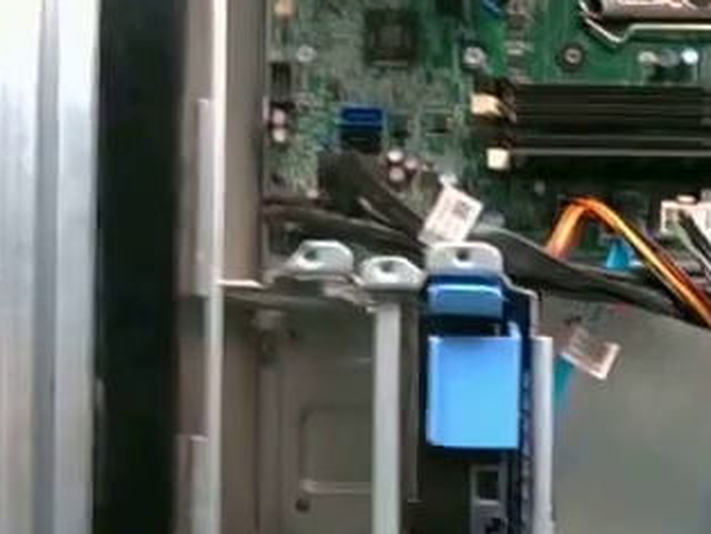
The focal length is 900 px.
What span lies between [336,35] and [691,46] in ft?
0.457

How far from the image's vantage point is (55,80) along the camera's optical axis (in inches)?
15.34

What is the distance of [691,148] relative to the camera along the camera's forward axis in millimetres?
336

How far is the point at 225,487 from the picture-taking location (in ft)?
1.004

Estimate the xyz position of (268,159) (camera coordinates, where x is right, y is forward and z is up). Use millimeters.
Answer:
(-33, 360, 41)

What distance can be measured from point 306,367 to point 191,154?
0.571ft

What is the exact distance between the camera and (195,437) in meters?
0.203

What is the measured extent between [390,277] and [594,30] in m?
0.189

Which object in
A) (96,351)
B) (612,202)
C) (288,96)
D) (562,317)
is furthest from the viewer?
(288,96)

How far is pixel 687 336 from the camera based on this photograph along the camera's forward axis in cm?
35.5

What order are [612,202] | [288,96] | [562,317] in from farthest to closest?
1. [288,96]
2. [612,202]
3. [562,317]

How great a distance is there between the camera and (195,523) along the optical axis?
0.659 ft

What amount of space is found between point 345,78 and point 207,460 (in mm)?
199

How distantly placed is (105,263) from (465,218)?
0.118 meters

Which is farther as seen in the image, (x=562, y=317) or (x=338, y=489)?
(x=338, y=489)

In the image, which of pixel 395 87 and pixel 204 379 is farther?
pixel 395 87

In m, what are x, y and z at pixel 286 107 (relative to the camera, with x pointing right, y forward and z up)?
(-0.026, 0.358, 0.061)

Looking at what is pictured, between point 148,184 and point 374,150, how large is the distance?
16.1 centimetres

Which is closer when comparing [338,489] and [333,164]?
[333,164]

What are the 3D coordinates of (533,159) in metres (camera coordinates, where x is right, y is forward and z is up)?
(0.065, 0.329, 0.039)

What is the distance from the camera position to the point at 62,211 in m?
0.385

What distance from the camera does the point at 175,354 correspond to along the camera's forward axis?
0.198 metres

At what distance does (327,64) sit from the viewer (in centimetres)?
36.1
